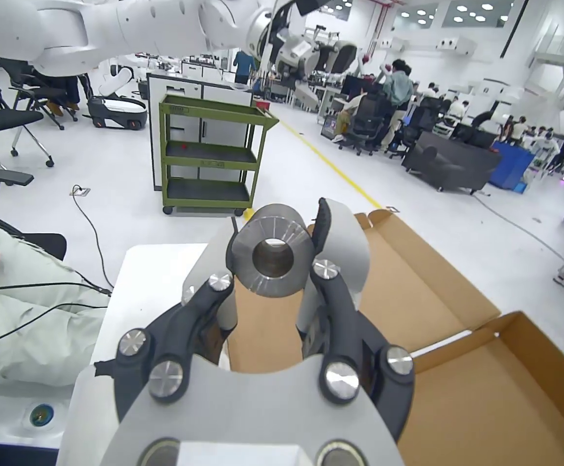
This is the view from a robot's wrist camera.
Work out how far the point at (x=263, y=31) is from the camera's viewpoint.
0.36 metres
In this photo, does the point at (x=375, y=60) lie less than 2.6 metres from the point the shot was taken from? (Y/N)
N
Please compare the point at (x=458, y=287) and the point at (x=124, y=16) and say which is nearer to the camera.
the point at (x=124, y=16)
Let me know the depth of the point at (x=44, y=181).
1.58 metres
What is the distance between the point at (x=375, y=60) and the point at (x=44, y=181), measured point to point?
6.83 metres
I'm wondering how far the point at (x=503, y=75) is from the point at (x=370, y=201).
4.56 metres
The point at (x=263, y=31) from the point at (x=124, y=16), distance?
0.24 metres
